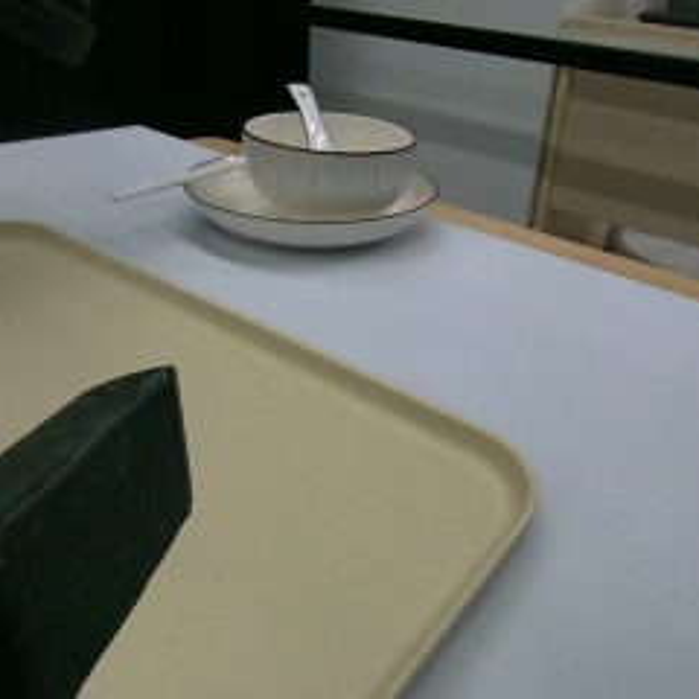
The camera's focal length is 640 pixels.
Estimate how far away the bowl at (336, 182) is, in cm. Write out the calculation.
True size: about 10.6 cm
Edge pixels: (244, 161), (413, 169)
Size in the image = sqrt((413 - 244)^2 + (169 - 161)^2) = 169 px
Depth = focal length * true size / size in the image = 640 * 10.6 / 169 = 40.1 cm
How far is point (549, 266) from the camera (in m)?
0.43
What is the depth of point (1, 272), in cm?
35.0
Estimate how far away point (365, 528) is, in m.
0.21
